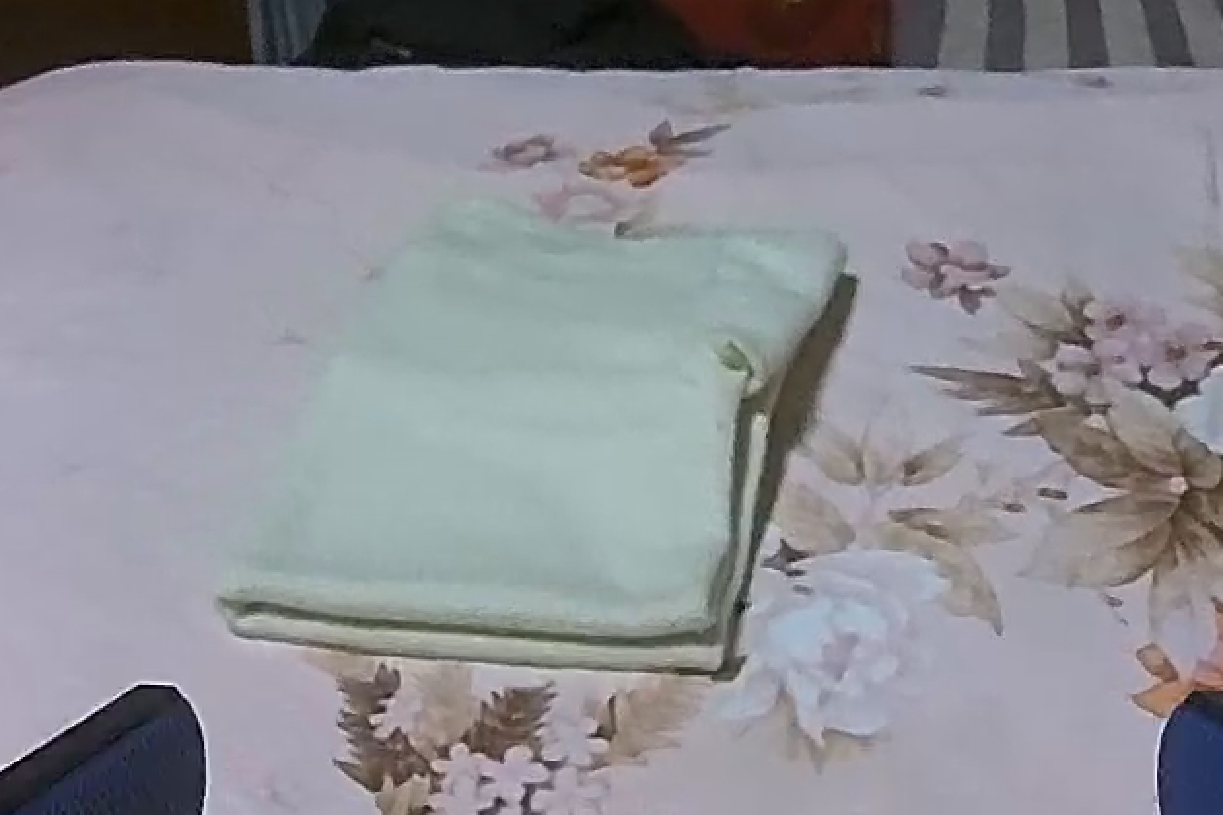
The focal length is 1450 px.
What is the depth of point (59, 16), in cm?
251.8
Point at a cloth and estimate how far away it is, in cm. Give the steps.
Location: (529, 460)
Opposite edges: (303, 414), (769, 460)
Span in the image = √((769 - 303)² + (460 - 414)²) = 468 px
Real span ≈ 18.6 cm
Distance = focal length × real span / span in the image = 1450 × 18.6 / 468 = 57.6 cm
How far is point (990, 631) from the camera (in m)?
0.469
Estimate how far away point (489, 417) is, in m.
0.551
